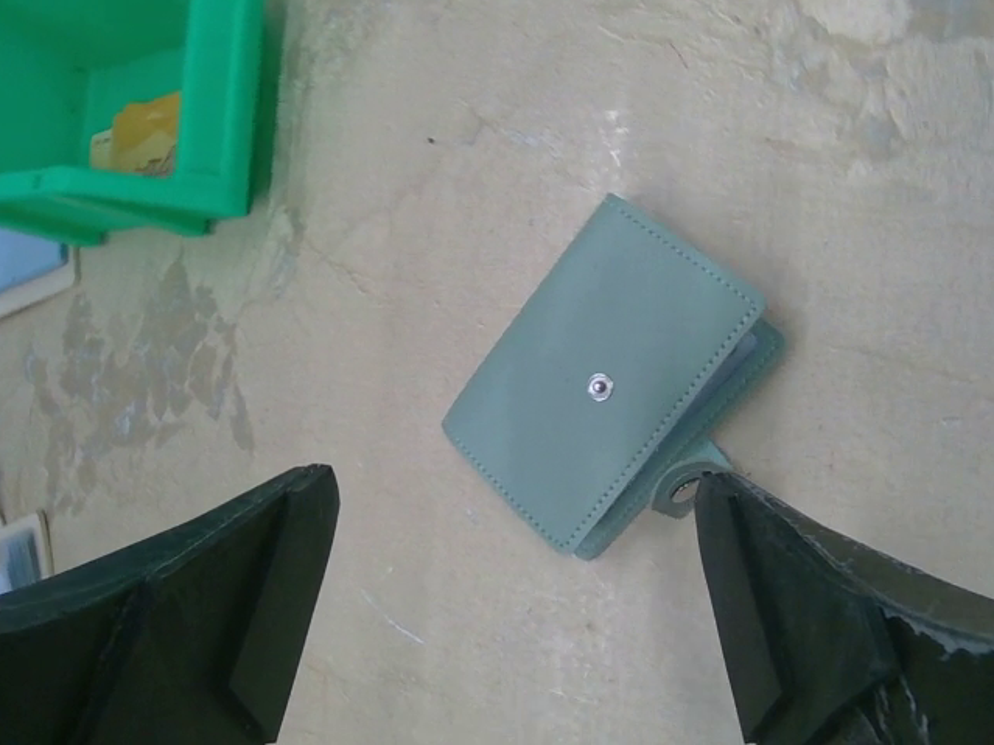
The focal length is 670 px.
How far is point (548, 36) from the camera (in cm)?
26.8
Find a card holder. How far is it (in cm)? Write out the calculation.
Pixel: (638, 344)
Edge pixels: (528, 520), (718, 264)
Span in the image = √((718 - 528)² + (520 - 264)²) = 319 px
Real span ≈ 10.3 cm
Depth = focal length · real span / span in the image = 670 · 10.3 / 319 = 21.6 cm
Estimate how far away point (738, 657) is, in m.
0.12
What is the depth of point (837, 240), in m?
0.22
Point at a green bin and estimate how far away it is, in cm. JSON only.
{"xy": [28, 67], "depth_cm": 36.8}
